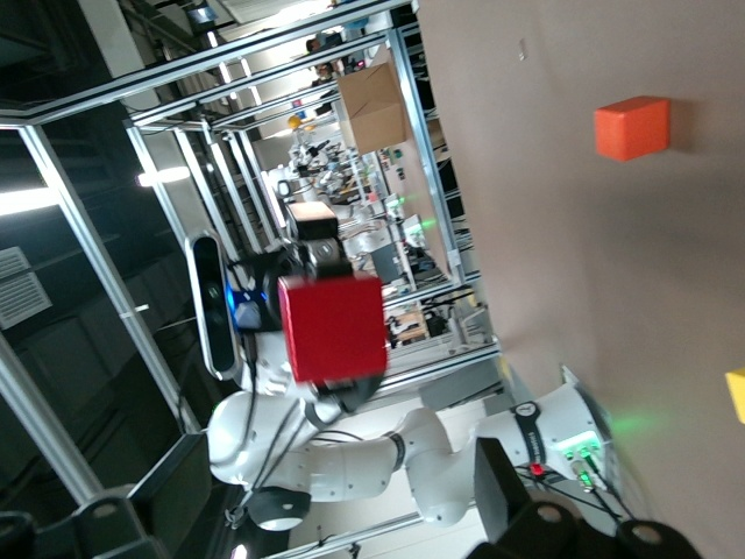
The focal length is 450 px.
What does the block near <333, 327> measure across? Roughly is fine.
The span of the block near <333, 327> from edge to edge is 5 cm.
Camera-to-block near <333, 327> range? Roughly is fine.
Measured from the camera, the block near <333, 327> is 23 cm away.
